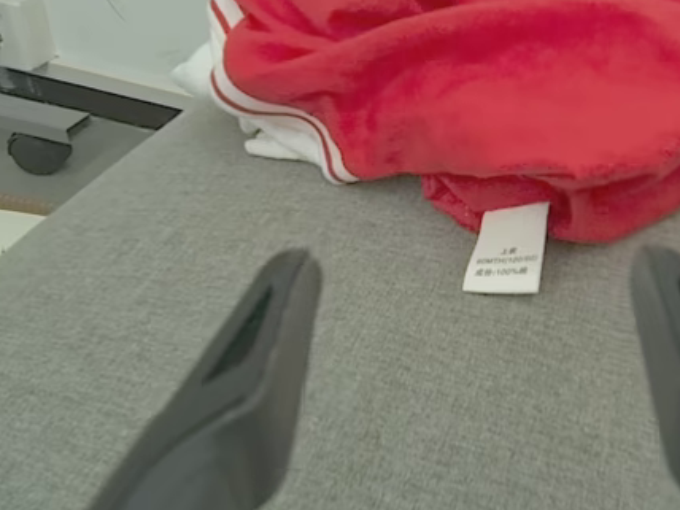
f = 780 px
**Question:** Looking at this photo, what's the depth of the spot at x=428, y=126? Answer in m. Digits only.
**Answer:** 0.244

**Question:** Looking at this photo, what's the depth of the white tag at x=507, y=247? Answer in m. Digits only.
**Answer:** 0.244

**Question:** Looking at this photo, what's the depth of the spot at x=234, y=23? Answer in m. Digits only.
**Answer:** 0.302

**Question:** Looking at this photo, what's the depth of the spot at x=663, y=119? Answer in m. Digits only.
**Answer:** 0.219

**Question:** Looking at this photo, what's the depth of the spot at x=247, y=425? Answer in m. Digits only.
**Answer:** 0.084

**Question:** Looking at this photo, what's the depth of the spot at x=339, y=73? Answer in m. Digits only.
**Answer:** 0.260

